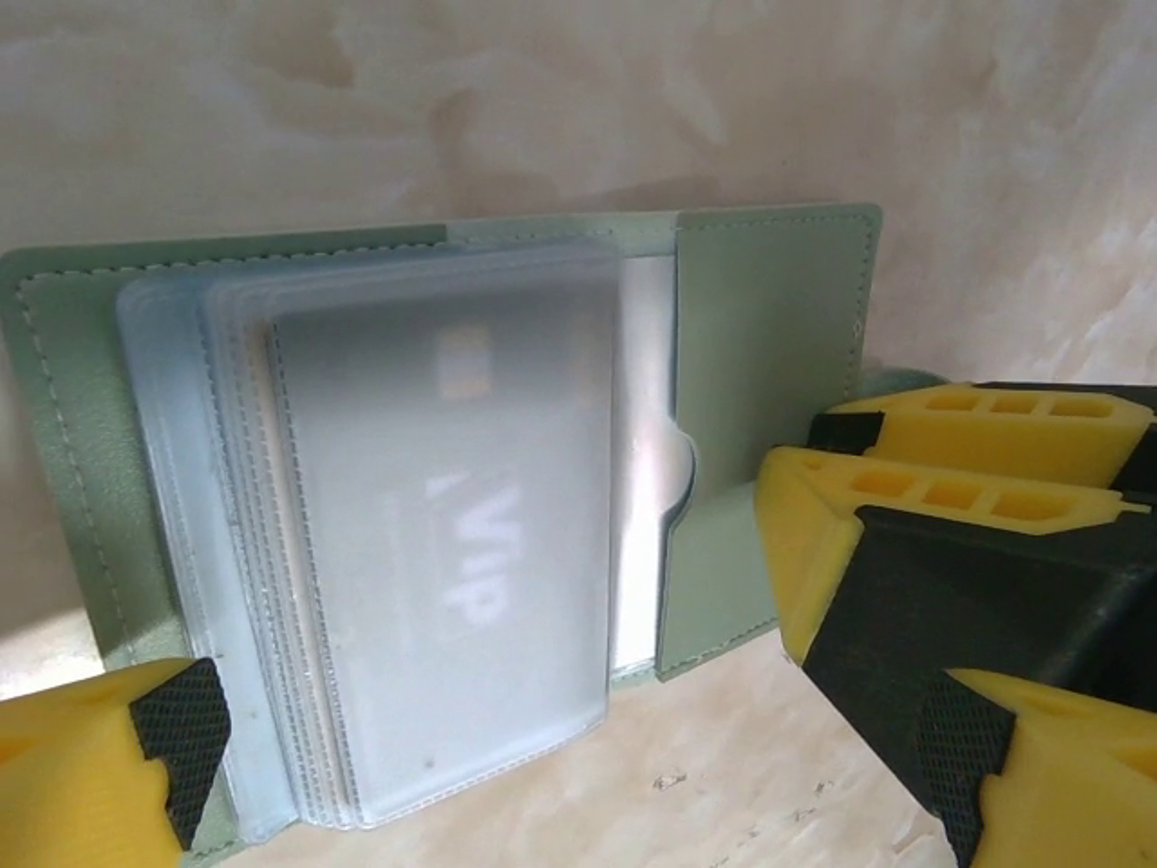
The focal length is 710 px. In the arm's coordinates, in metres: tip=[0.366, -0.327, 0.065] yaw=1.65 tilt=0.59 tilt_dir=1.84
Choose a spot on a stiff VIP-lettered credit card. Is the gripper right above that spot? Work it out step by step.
Stiff VIP-lettered credit card: pixel (452, 545)
Spot straight below the gripper: (466, 588)
Gap right in the image ~ -0.001 m
Gap up in the image ~ 0.008 m
Image right, in the arm's axes = (cos(yaw), sin(yaw)) = (cos(1.65), sin(1.65)) = (-0.079, 0.997)
Image up, in the arm's axes = (-sin(yaw), cos(yaw)) = (-0.997, -0.079)
Move = gap right * image right + gap up * image up = -0.001 * (-0.079, 0.997) + 0.008 * (-0.997, -0.079) = (-0.008, -0.002) m
Goal = tip + move = (0.366, -0.327) + (-0.008, -0.002) = (0.358, -0.329) m
Distance to move = sqrt((-0.008)**2 + (-0.002)**2) = 0.008 m
Lined up (within 0.02 m)? 0.008 < 0.02, so yes
